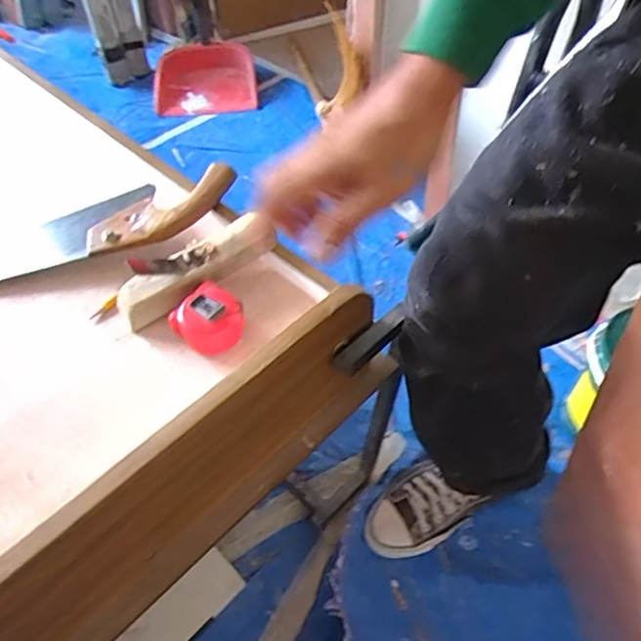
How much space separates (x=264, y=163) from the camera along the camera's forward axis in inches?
54.57

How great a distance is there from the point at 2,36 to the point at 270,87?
0.888m

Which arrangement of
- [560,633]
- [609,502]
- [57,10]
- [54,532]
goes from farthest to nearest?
[57,10]
[560,633]
[609,502]
[54,532]

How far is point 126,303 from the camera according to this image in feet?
1.913

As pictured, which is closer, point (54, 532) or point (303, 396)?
point (54, 532)

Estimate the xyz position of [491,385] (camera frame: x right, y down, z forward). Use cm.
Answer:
(17.0, 6.5, 55.9)

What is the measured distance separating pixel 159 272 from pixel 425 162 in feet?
1.026

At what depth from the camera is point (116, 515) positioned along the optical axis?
0.426 m

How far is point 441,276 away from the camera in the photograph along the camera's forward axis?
462mm

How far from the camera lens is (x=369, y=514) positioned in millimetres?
820

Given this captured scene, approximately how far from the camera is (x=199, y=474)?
1.588ft

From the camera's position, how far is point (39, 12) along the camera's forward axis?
1.727 m

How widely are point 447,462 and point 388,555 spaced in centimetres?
20.5

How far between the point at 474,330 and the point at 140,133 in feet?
4.032

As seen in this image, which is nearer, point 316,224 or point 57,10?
point 316,224

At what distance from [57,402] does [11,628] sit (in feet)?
0.679

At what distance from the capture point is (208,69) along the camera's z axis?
157.4 cm

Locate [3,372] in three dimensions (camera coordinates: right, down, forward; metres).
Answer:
(-0.319, 0.053, 0.566)

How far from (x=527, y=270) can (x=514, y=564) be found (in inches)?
21.13

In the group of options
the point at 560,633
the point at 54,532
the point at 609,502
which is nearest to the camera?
the point at 54,532

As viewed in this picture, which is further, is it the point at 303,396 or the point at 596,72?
the point at 303,396

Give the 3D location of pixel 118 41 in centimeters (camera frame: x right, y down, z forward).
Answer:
(-55.7, -77.1, 155.6)

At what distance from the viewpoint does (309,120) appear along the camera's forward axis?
1488 millimetres
